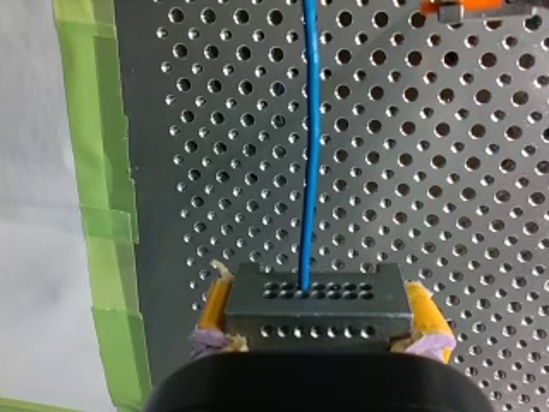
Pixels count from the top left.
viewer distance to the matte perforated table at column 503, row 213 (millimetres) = 314
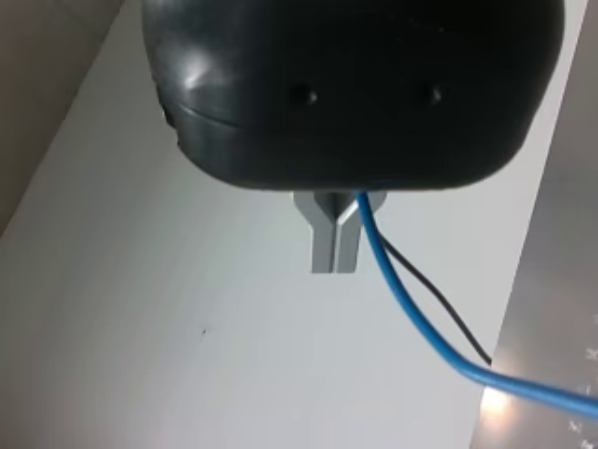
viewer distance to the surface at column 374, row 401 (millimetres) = 1074
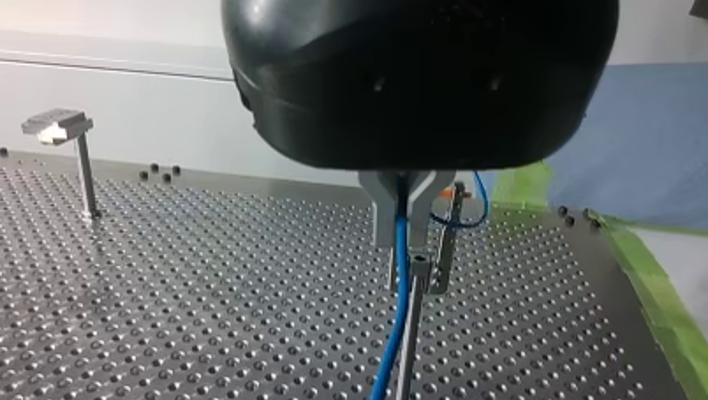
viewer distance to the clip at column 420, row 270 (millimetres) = 282
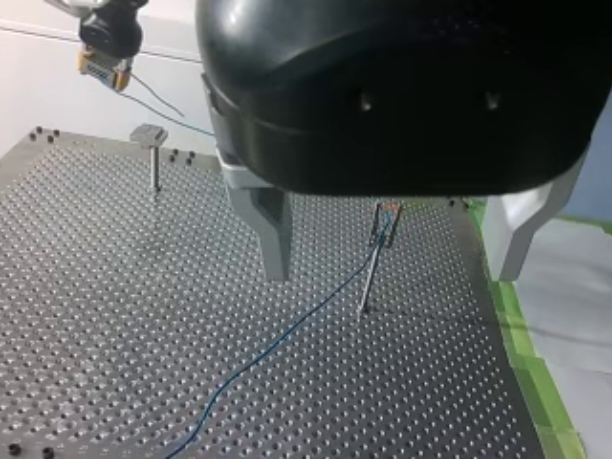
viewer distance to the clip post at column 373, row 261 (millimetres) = 749
